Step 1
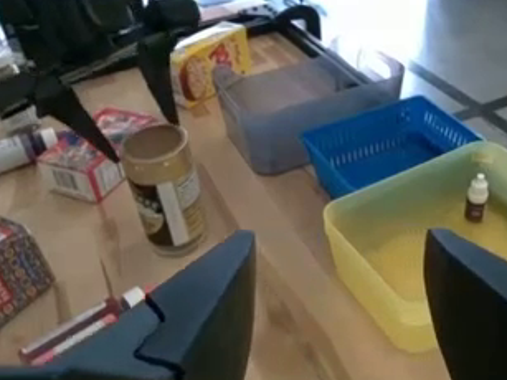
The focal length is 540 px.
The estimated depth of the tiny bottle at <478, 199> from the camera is 47.0 cm.
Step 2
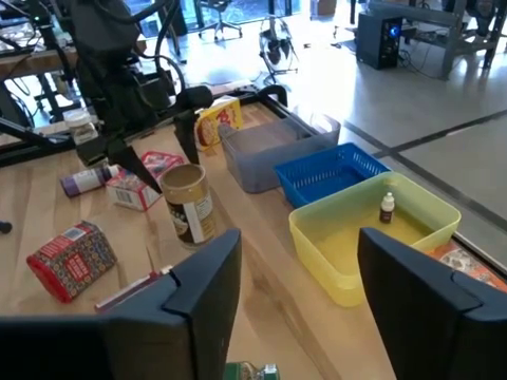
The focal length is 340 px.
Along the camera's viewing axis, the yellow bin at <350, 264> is 44.1 cm out.
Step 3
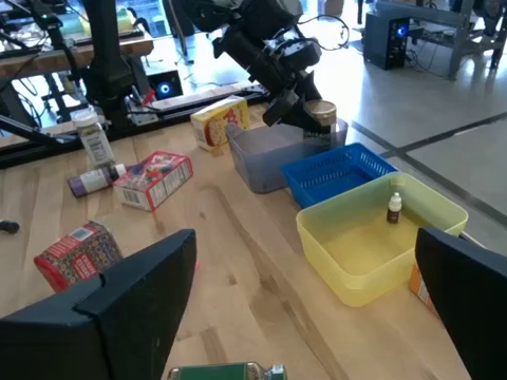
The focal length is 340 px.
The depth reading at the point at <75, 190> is 62.6 cm.
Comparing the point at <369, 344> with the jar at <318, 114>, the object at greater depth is the jar at <318, 114>.
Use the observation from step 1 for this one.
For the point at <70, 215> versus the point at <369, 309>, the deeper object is the point at <70, 215>.
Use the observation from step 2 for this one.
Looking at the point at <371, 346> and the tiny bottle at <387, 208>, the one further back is the tiny bottle at <387, 208>.
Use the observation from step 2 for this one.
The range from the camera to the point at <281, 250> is 47.3 cm.
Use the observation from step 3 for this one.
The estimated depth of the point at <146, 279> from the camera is 7.6 cm.
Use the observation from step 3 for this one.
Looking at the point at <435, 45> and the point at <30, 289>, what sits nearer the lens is the point at <30, 289>.
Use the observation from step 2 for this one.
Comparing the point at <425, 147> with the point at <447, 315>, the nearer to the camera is the point at <447, 315>.
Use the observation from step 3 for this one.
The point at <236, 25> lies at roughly 51.3 cm from the camera.
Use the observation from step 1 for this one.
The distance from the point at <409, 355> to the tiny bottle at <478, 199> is 16.4 cm.
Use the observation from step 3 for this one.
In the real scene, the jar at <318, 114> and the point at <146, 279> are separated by 51.8 cm, point to point.
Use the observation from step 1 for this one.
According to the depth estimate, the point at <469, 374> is 8.5 cm from the camera.
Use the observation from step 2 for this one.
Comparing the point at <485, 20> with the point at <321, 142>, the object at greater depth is the point at <485, 20>.
